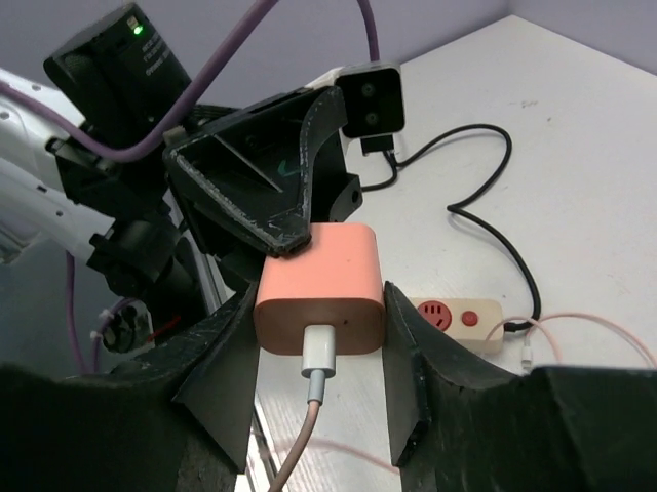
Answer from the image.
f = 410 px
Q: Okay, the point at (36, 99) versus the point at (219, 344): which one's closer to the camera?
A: point at (219, 344)
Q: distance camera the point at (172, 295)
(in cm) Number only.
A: 47.9
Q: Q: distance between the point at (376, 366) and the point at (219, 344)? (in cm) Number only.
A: 35.0
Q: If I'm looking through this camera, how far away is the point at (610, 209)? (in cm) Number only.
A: 47.0
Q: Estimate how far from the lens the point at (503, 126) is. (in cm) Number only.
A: 59.5
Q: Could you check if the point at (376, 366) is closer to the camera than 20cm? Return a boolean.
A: false
